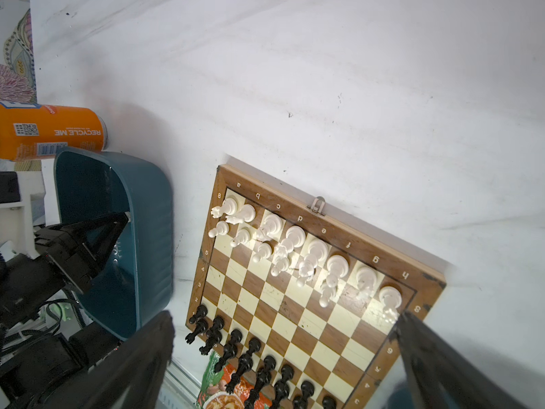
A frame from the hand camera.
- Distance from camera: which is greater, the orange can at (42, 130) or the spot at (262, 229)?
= orange can at (42, 130)
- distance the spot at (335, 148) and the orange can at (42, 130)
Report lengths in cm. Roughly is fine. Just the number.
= 35
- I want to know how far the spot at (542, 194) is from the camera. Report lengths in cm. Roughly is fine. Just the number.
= 15
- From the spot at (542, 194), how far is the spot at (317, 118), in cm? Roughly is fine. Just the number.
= 17
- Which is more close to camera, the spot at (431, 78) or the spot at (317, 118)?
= spot at (431, 78)
